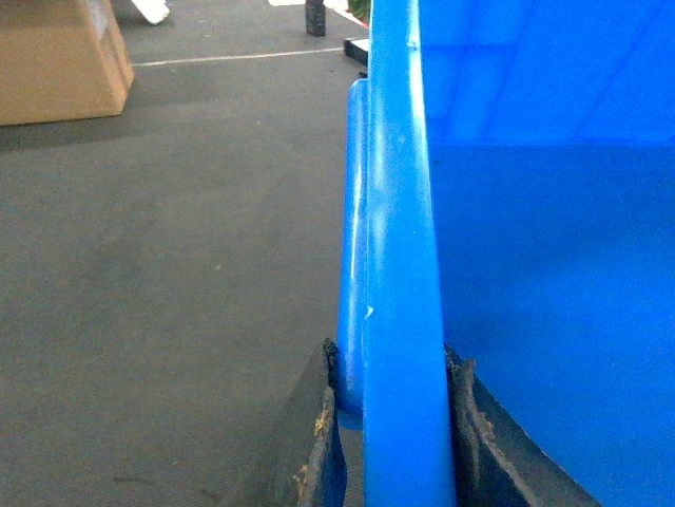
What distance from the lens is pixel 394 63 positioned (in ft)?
0.383

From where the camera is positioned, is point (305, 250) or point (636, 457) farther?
point (305, 250)

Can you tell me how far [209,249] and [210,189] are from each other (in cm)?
15.9

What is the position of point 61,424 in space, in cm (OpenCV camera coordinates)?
(-24.6, 13.9, 36.6)

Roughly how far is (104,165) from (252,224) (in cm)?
32.7

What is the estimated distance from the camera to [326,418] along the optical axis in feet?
0.264

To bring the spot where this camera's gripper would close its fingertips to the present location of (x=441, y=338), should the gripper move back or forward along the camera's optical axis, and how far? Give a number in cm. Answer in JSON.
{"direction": "back", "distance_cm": 2.2}

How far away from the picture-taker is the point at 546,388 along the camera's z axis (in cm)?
23.3

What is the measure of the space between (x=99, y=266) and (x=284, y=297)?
243 mm

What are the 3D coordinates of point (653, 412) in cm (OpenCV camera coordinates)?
(15.8, 7.7, 21.9)

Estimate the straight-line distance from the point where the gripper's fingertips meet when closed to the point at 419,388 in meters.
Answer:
0.027

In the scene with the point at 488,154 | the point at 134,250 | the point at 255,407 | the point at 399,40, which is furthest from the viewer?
the point at 134,250

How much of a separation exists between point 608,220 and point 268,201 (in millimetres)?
479

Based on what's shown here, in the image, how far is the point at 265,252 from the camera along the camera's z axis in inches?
21.89

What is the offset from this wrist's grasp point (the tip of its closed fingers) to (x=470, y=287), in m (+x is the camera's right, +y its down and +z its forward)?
(0.067, -0.007, 0.160)

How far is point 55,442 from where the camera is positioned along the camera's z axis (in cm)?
35.4

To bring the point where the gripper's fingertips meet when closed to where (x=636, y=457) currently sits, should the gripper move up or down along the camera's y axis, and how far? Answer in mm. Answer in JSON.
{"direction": "down", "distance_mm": 74}

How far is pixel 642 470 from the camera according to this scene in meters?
0.204

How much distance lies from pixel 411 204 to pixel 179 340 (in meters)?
0.403

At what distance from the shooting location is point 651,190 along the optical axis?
0.293m

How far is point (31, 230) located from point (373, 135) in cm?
65.5

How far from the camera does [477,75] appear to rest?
24.6 cm

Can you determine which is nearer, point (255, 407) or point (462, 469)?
point (462, 469)

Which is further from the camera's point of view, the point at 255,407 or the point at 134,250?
the point at 134,250

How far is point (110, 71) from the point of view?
861 mm

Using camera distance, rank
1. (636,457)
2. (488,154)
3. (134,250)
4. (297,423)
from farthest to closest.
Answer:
(134,250), (488,154), (636,457), (297,423)

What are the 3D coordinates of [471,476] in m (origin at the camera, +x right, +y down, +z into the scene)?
(0.022, 0.038, 0.076)
